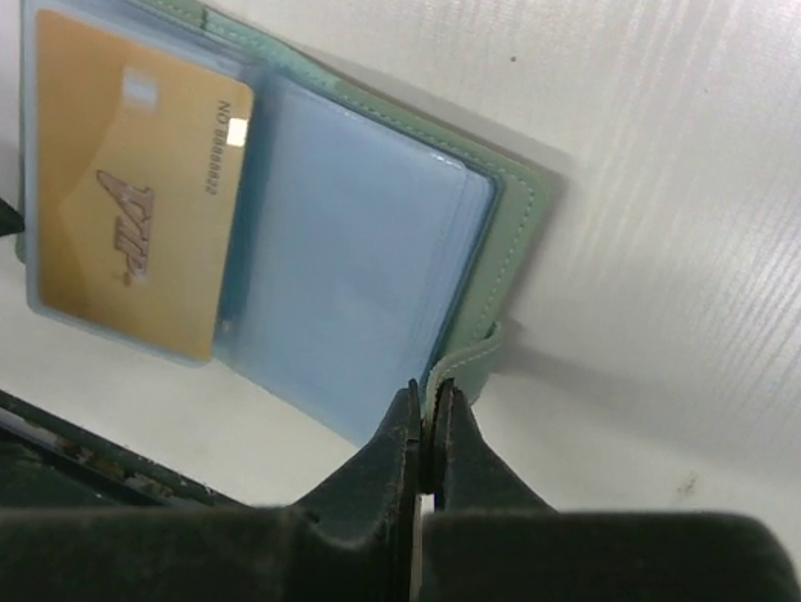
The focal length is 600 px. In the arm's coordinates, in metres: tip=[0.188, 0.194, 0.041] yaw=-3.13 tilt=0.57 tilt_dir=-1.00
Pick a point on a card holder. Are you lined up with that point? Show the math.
Card holder: pixel (382, 229)
Spot straight below the gripper: (452, 381)
Error right in the picture ≈ -0.020 m
Error up in the picture ≈ 0.038 m
Picture right, in the arm's axes = (cos(yaw), sin(yaw)) = (cos(-3.13), sin(-3.13)) = (-1.000, -0.012)
Picture up, in the arm's axes = (-sin(yaw), cos(yaw)) = (0.012, -1.000)
Move = error right × picture right + error up × picture up = -0.020 × (-1.000, -0.012) + 0.038 × (0.012, -1.000) = (0.020, -0.038) m
New position = tip + move = (0.188, 0.194) + (0.020, -0.038) = (0.208, 0.156) m
Length of the move = √(0.020² + (-0.038)²) = 0.043 m
Lined up (within 0.02 m)? 0.043 ≥ 0.02, so no
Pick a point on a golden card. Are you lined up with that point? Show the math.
Golden card: pixel (140, 128)
Spot straight below the gripper: (452, 381)
Error right in the picture ≈ -0.079 m
Error up in the picture ≈ 0.064 m
Picture right, in the arm's axes = (cos(yaw), sin(yaw)) = (cos(-3.13), sin(-3.13)) = (-1.000, -0.012)
Picture up, in the arm's axes = (-sin(yaw), cos(yaw)) = (0.012, -1.000)
Move = error right × picture right + error up × picture up = -0.079 × (-1.000, -0.012) + 0.064 × (0.012, -1.000) = (0.080, -0.063) m
New position = tip + move = (0.188, 0.194) + (0.080, -0.063) = (0.268, 0.131) m
Length of the move = √(0.080² + (-0.063)²) = 0.102 m
Lined up (within 0.02 m)? 0.102 ≥ 0.02, so no
